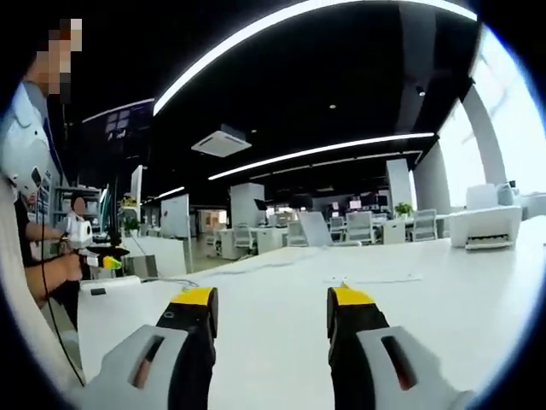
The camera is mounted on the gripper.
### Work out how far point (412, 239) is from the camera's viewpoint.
~2.29 m

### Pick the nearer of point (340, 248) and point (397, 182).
point (340, 248)

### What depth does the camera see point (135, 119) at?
~0.66 m

